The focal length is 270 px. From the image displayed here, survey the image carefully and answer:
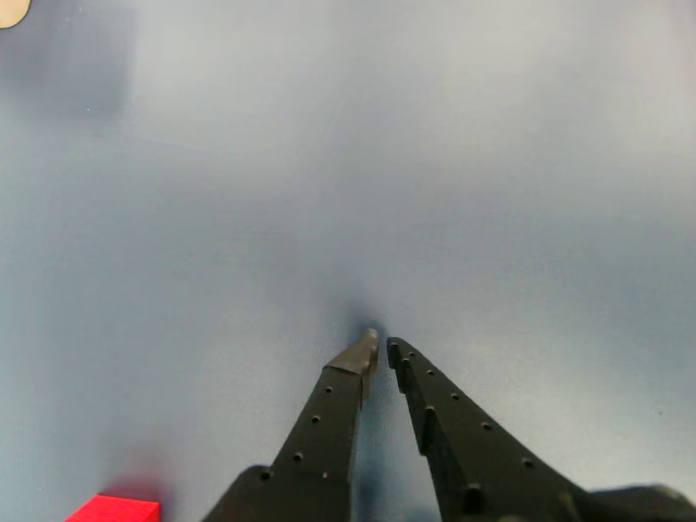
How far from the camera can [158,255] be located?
145mm

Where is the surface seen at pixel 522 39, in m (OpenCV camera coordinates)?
(0.106, -0.128, 0.153)

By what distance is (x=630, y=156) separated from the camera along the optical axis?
150 millimetres

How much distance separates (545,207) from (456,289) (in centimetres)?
6.8

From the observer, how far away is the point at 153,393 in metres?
0.141

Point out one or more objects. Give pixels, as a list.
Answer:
- red cube [113,509]

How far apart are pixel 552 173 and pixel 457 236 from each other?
66 millimetres

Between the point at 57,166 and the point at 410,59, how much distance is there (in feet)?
0.679

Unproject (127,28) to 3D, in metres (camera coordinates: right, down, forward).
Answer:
(-0.122, -0.133, 0.150)

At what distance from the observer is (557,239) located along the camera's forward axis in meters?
0.147

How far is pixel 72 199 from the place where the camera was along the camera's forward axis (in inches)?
5.73

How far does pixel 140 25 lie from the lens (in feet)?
0.492

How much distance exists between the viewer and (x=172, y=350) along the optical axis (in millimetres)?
142

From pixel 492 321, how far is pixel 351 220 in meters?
0.093

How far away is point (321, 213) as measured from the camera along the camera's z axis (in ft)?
0.480
